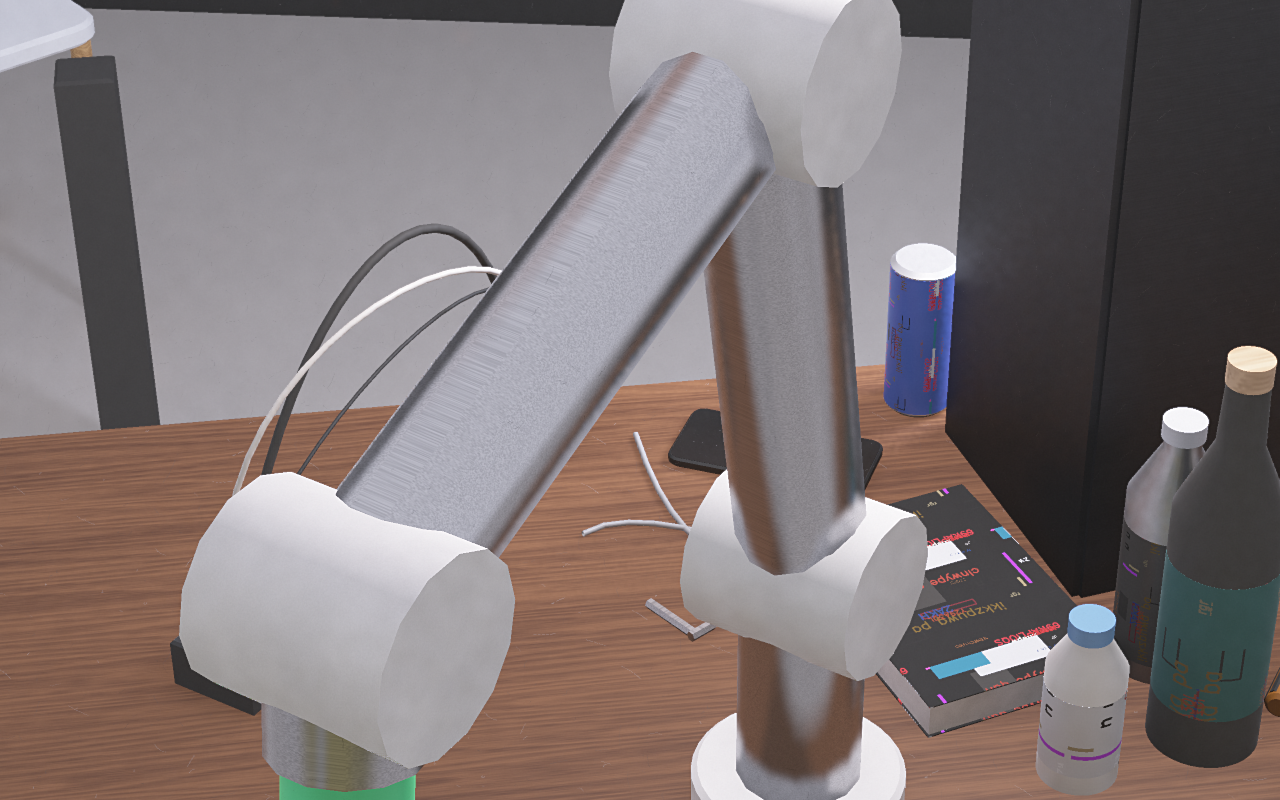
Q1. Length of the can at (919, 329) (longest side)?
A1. 0.14 metres.

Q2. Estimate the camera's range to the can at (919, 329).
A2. I'd estimate 2.16 metres.

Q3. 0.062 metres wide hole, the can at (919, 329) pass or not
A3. yes

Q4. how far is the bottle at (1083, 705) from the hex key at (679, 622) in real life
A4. Roughly 0.32 metres in a straight line.

